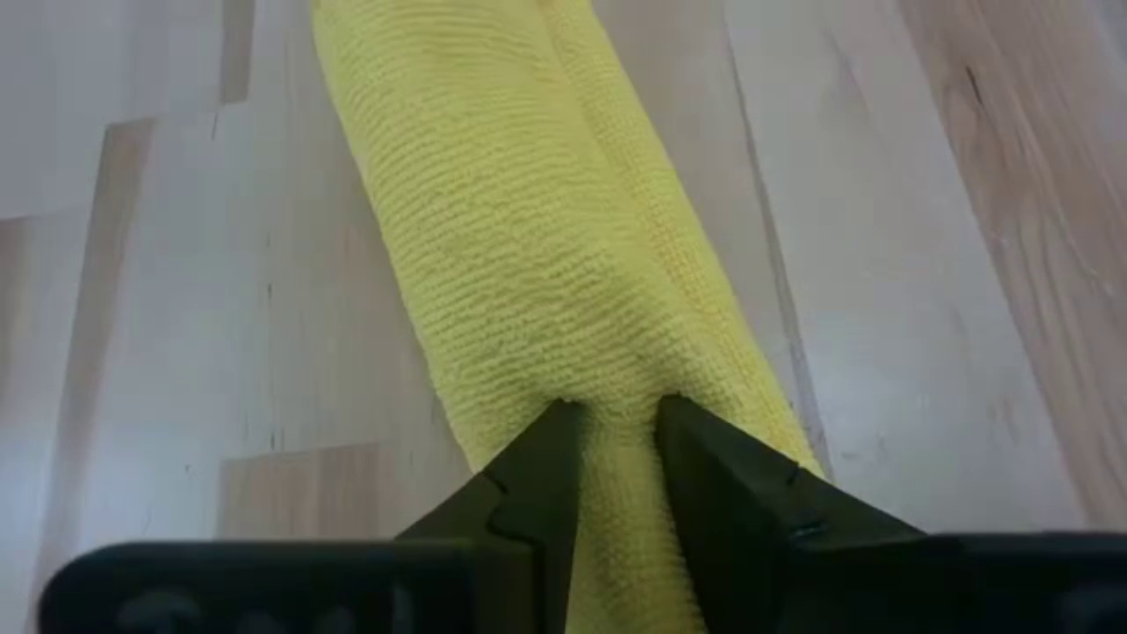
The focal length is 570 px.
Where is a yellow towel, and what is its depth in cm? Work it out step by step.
Pixel: (569, 300)
Opposite edges: (427, 354), (696, 222)
Apparent span = sqrt((696 - 427)^2 + (354 - 222)^2) = 300 px
True span ≈ 6.3 cm
Distance from the camera = focal length * true span / apparent span = 570 * 6.3 / 300 = 12.0 cm
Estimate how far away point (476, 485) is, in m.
0.07
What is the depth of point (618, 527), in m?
0.10
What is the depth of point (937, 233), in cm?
11.1
